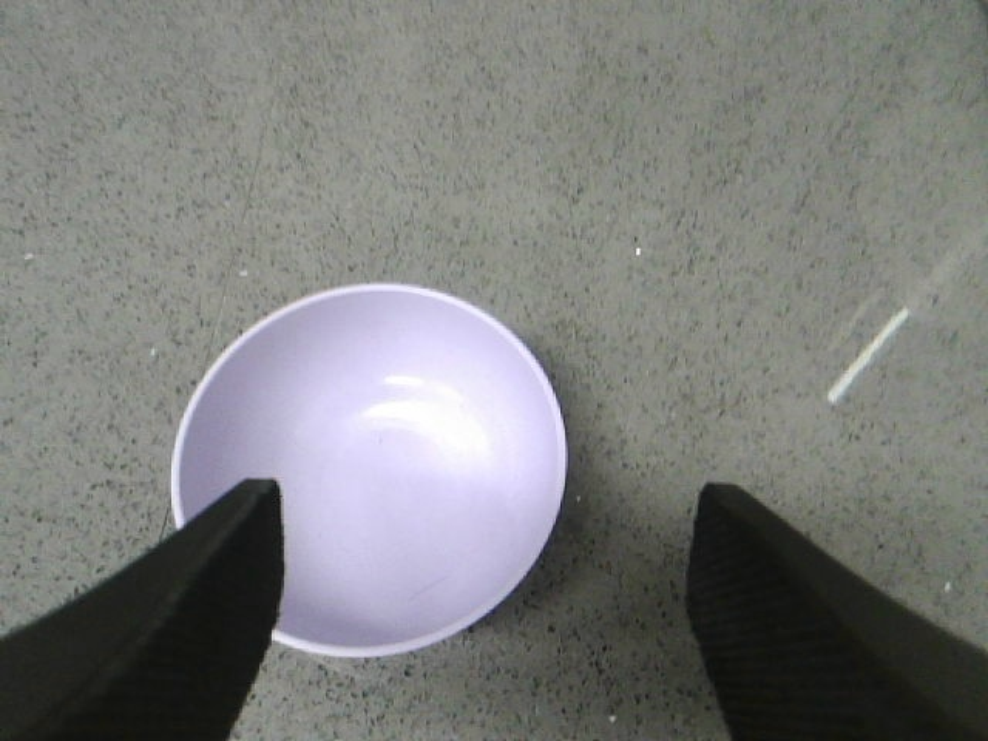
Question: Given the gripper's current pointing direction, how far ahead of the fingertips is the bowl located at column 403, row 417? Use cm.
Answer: 18.4 cm

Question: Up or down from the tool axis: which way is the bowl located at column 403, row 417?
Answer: Down

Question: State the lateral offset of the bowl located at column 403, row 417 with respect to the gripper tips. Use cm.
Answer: Left 3.5 cm

